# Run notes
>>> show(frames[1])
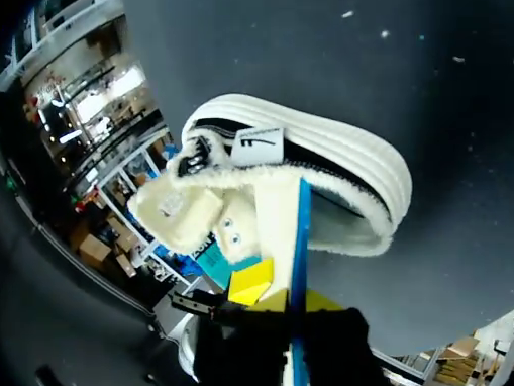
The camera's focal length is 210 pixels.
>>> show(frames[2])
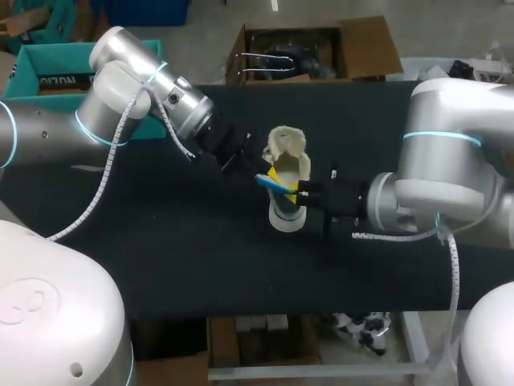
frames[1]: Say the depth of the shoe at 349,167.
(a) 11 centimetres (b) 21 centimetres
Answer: a
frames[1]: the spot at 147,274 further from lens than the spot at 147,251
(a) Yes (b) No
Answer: a
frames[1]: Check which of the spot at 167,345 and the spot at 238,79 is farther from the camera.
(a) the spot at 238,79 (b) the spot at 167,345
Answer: b
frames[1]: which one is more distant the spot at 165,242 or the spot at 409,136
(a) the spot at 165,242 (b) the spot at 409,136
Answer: a
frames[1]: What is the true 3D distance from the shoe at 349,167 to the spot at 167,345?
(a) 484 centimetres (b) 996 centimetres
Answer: a
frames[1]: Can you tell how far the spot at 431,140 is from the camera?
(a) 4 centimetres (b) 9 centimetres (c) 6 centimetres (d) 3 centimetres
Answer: b
